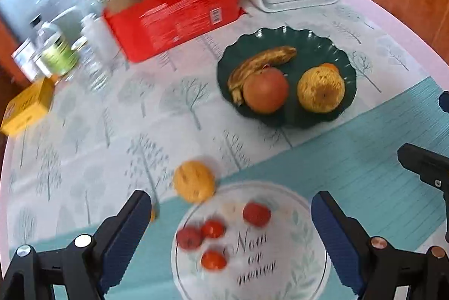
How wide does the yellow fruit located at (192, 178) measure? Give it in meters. 0.053 m
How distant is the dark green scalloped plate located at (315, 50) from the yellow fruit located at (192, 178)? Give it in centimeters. 31.9 cm
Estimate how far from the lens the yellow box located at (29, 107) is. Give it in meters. 0.410 m
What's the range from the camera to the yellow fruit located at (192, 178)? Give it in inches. 10.4 in
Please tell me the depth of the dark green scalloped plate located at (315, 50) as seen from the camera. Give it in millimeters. 397 mm
